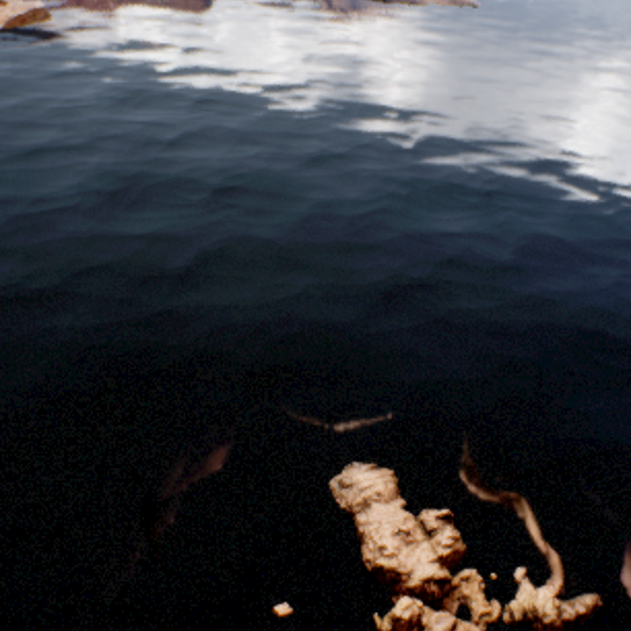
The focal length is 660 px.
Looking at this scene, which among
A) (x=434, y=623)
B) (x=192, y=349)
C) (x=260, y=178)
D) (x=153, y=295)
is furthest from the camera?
(x=260, y=178)

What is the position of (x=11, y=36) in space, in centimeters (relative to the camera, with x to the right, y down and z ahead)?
(-3213, -2994, 7367)

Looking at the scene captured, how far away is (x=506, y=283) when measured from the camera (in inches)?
1507

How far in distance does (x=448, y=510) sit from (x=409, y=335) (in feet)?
38.3

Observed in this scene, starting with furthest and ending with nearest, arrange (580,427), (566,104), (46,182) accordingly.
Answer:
(566,104) > (46,182) > (580,427)

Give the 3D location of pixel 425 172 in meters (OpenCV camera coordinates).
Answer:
(9.00, -11.58, 52.31)

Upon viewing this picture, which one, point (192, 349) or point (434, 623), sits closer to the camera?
point (434, 623)

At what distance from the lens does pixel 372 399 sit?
1132 inches

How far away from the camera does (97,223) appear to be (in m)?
39.9

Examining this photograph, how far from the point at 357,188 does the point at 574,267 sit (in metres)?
16.5

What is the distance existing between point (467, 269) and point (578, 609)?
74.1 feet

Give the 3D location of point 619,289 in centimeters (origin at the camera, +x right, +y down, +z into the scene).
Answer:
(1875, -161, 3890)

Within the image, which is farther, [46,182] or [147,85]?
[147,85]

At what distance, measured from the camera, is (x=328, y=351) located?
31343 mm

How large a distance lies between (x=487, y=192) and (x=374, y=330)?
22285mm

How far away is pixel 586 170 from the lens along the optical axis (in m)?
56.8

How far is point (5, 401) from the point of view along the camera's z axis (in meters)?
27.1

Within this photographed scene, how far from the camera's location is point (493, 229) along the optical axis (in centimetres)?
4444

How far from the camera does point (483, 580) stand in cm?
2150

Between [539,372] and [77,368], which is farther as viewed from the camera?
[539,372]

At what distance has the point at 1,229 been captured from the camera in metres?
38.3

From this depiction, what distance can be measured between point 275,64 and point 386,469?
61.9m

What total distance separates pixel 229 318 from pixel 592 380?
18.0m
